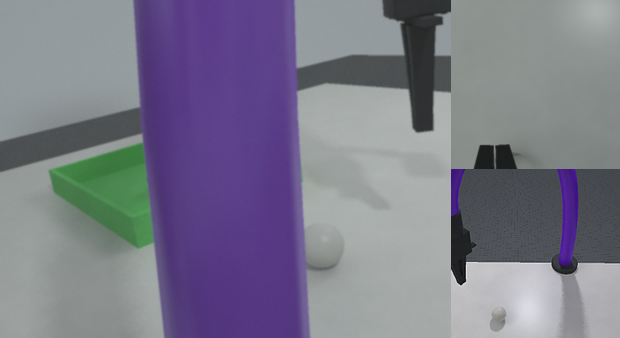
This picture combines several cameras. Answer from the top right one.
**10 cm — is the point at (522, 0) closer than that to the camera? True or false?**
false

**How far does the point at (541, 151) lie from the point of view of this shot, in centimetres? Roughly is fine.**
24

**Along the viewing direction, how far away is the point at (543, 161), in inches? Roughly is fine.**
10

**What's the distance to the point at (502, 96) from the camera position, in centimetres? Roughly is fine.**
21

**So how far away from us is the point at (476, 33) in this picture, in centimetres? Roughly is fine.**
18

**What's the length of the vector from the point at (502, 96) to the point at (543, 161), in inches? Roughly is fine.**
4

